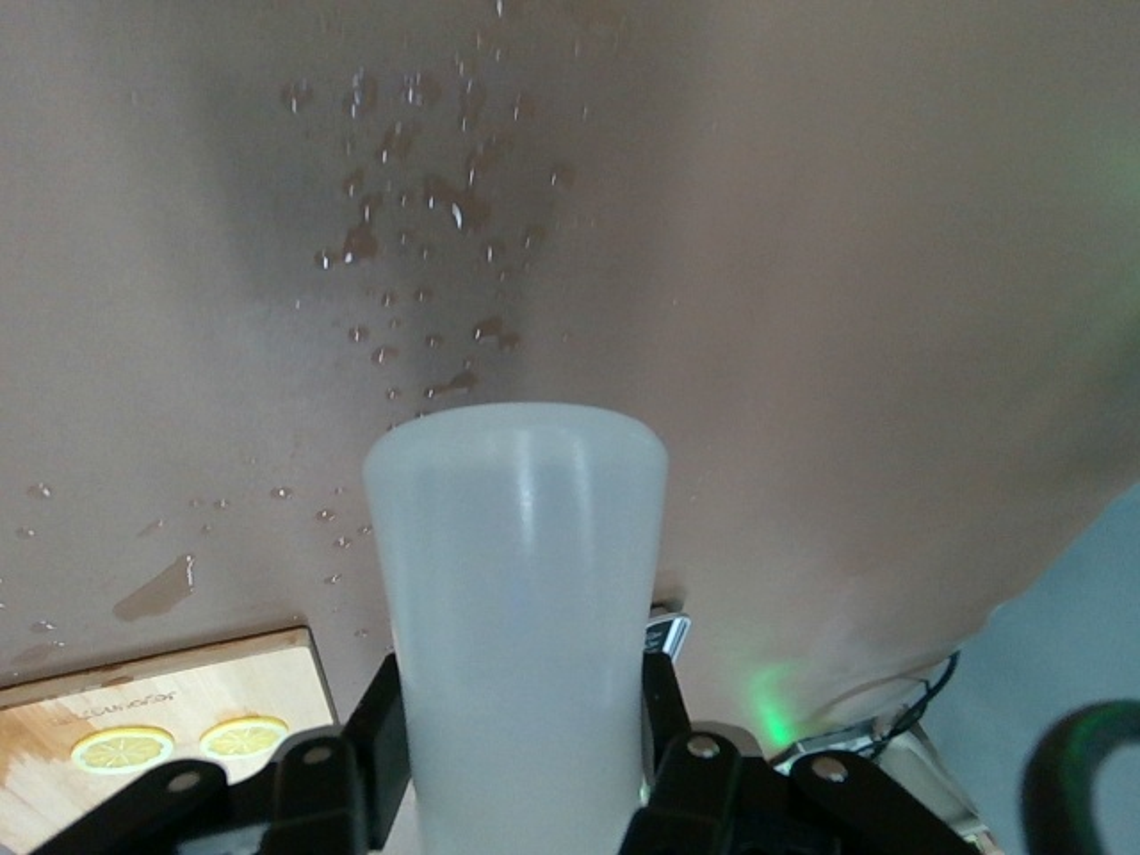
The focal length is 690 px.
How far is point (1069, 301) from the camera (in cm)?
47.9
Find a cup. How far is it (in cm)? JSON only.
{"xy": [517, 512], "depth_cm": 13.2}
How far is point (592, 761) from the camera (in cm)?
13.7
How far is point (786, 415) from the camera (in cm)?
46.9
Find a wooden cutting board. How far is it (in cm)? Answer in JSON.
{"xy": [184, 693], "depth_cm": 44.4}
